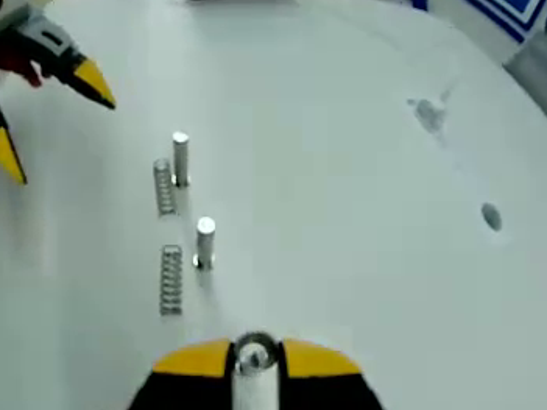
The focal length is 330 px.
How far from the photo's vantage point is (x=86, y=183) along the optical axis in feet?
0.882

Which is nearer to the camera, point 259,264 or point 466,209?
point 259,264

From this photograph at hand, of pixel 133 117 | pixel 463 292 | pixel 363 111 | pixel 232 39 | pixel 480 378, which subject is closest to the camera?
pixel 480 378

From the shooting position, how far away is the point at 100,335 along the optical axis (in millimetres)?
201

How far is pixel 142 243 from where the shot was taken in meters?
0.250

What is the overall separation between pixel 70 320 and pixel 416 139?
438 mm

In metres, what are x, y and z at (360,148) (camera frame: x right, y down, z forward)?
(0.102, -0.064, 0.369)

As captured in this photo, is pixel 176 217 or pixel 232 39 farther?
pixel 232 39

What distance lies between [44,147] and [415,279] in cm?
39.4

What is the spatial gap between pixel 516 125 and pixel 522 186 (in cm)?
21.7

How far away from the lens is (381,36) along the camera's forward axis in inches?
23.42

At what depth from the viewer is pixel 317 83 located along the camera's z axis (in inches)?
16.91

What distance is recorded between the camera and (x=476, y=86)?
58.6 centimetres

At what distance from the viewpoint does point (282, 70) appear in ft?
1.417

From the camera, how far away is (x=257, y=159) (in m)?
0.326

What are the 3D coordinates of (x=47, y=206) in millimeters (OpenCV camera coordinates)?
(-203, 4, 245)

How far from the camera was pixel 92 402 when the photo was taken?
0.172 m

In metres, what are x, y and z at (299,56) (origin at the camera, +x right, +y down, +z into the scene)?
(0.042, -0.226, 0.466)

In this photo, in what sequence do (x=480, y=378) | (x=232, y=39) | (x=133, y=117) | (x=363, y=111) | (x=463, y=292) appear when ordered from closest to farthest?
(x=480, y=378), (x=463, y=292), (x=133, y=117), (x=363, y=111), (x=232, y=39)

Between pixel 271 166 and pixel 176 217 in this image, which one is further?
pixel 271 166

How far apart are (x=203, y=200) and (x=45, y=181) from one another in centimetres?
15.8

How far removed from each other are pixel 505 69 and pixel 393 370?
1902 mm

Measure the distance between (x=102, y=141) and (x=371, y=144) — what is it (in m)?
0.305
